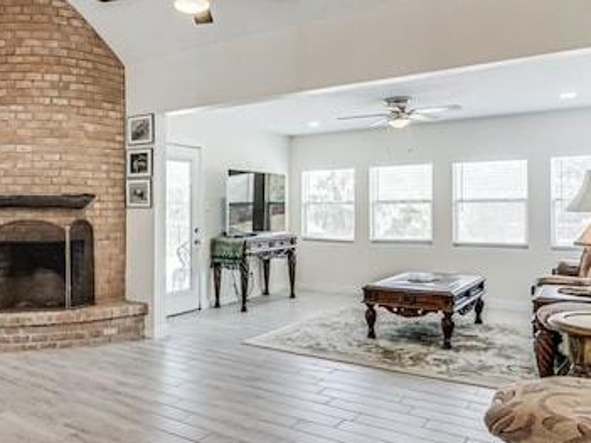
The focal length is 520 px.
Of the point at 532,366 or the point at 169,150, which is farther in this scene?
the point at 169,150

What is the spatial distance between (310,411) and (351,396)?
1.42ft

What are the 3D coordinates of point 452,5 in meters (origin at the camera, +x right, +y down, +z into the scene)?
(1.04, -1.48, 3.80)

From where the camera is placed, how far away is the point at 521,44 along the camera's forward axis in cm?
363

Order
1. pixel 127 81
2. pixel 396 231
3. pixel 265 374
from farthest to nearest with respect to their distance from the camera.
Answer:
pixel 396 231, pixel 127 81, pixel 265 374

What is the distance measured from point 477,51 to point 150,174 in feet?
10.5

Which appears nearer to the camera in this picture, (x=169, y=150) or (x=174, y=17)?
(x=174, y=17)

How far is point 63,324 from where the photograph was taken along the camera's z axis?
4785 millimetres

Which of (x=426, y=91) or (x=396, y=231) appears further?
(x=396, y=231)

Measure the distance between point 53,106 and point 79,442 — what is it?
346 cm

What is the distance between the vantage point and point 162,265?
5.42 metres

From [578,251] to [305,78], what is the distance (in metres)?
4.93

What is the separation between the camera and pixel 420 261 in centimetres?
829

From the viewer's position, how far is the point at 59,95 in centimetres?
501

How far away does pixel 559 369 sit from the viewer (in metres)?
4.03

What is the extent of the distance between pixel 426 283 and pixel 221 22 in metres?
3.47

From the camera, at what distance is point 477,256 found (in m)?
7.90

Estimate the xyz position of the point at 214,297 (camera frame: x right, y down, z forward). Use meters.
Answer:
(-1.16, 1.06, 7.26)

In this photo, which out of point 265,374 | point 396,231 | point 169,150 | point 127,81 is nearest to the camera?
point 265,374

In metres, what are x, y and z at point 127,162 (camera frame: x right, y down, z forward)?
(-1.83, -0.64, 5.46)

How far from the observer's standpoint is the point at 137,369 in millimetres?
4246

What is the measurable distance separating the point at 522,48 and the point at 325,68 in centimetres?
138

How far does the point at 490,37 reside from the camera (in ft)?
12.2
